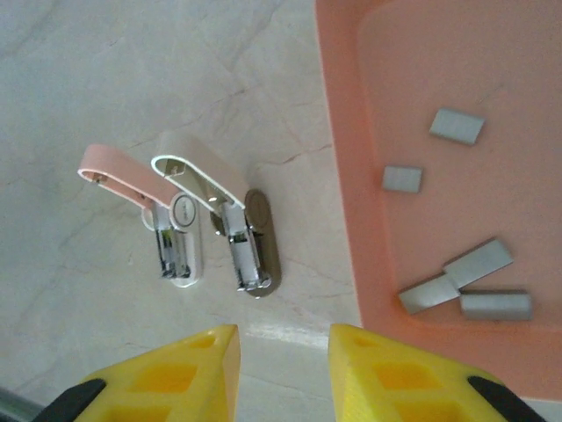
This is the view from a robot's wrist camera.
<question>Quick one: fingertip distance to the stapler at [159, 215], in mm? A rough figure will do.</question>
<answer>159</answer>
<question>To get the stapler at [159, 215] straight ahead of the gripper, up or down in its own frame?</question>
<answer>down</answer>
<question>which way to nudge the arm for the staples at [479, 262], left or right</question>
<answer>right</answer>
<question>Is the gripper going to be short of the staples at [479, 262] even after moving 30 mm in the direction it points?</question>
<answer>Yes</answer>
